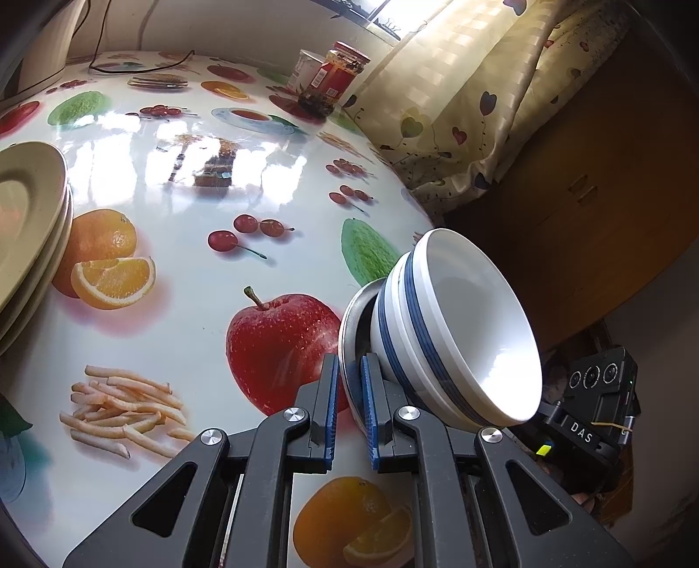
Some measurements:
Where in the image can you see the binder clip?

not visible

Between the red-labelled jar @ column 339, row 79 and pixel column 461, row 137, what's the distance? Report lengths in mm.

415

Give a pixel on the fruit-print table, and its distance along the optical axis in mm.

column 188, row 271, 136 millimeters

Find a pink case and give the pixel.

pink case not visible

Which sits further from the lens, pixel column 234, row 413 or pixel column 203, row 149?

pixel column 203, row 149

